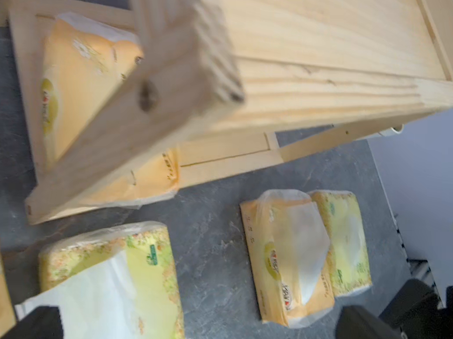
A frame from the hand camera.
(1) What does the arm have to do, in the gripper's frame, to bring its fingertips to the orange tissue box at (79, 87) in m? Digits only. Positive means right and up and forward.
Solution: -0.083, 0.032, 0.149
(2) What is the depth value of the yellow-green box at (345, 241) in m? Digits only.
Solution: 0.394
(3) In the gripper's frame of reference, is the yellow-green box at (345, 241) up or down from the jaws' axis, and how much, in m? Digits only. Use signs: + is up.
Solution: -0.187
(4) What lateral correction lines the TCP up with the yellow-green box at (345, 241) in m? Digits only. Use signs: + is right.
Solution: 0.203
